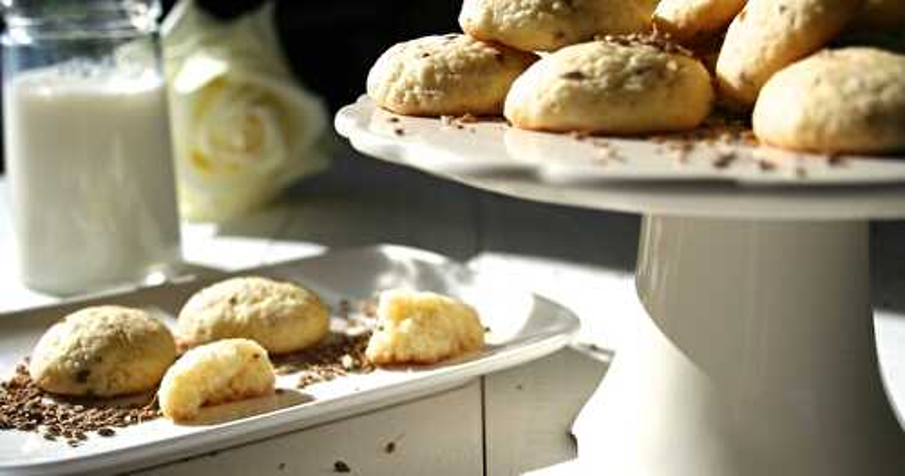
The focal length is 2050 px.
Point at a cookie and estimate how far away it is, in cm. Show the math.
Pixel: (612, 89)
Edges: (509, 95), (710, 84)
Size in pixels = sqrt((710 - 509)^2 + (95 - 84)^2) = 201 px
Real size ≈ 5.8 cm
Distance from the camera = focal length * real size / size in pixels = 2050 * 5.8 / 201 = 59.2 cm
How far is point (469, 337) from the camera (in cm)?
70.8
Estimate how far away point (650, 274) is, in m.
0.633
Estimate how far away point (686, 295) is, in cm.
61.9
